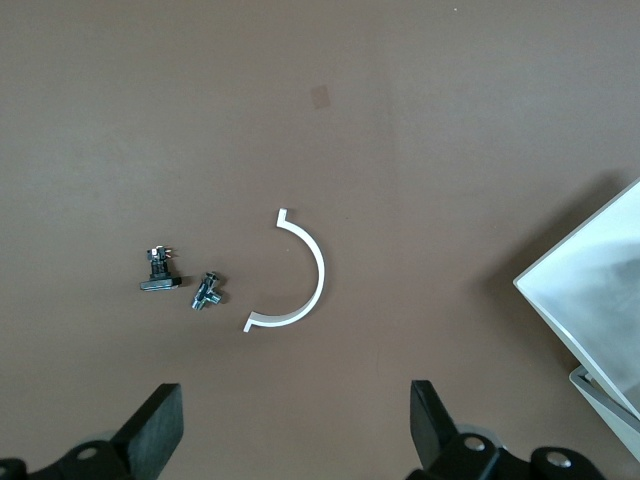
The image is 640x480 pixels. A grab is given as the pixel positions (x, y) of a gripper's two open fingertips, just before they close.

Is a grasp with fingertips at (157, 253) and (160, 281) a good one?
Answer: No

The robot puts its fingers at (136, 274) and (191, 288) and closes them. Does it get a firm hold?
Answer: Yes

